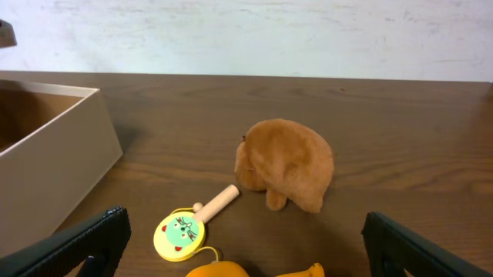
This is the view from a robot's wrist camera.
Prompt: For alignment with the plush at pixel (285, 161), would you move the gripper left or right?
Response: Right.

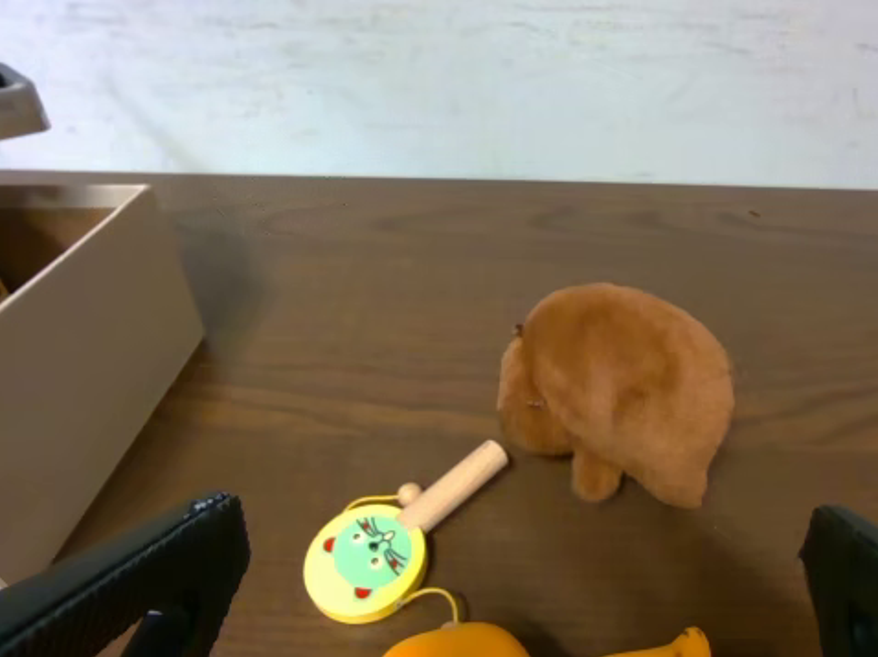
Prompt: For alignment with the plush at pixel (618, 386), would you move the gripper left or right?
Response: Right.

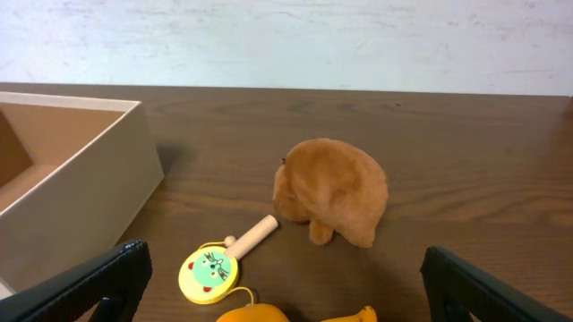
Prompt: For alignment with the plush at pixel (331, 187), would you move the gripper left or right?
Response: Right.

